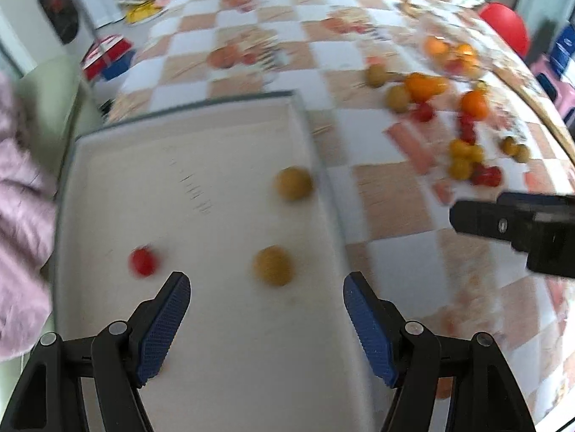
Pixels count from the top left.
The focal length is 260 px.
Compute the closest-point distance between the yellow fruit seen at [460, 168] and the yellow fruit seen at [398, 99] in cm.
6.9 centimeters
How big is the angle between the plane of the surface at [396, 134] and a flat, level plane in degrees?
0°
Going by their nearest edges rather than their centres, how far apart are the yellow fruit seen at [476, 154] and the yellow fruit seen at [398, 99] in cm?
7.5 centimeters
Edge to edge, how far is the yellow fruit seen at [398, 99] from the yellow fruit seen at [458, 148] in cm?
5.5 centimeters
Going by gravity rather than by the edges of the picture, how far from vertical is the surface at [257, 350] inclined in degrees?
87°
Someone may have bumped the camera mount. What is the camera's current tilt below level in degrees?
69°
